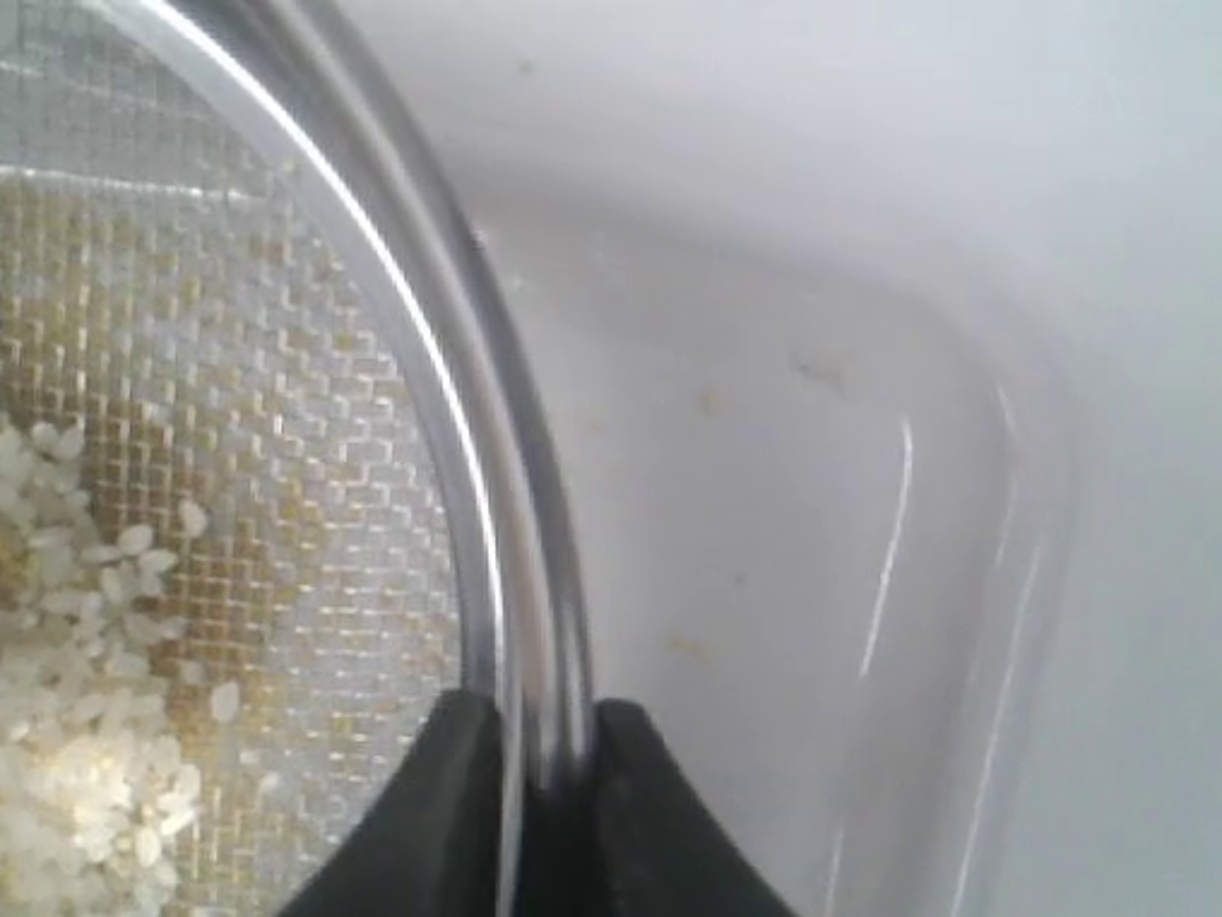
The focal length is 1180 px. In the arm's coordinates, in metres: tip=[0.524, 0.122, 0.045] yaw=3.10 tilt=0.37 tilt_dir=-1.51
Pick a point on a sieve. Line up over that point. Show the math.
Sieve: pixel (181, 210)
Going straight down, the gripper lands at: (540, 839)
Offset right in the picture: about -0.039 m
Offset up in the picture: about 0.063 m
Picture right, in the arm's axes = (cos(yaw), sin(yaw)) = (cos(3.10), sin(3.10)) = (-0.999, 0.042)
Picture up, in the arm's axes = (-sin(yaw), cos(yaw)) = (-0.042, -0.999)
Move = offset right * picture right + offset up * picture up = -0.039 * (-0.999, 0.042) + 0.063 * (-0.042, -0.999) = (0.036, -0.065) m
Target = tip + move = (0.524, 0.122) + (0.036, -0.065) = (0.560, 0.057) m
Distance to move = sqrt(0.036^2 + (-0.065)^2) = 0.074 m
Lined up before moving (within 0.02 m)? 0.074 >= 0.02, so no
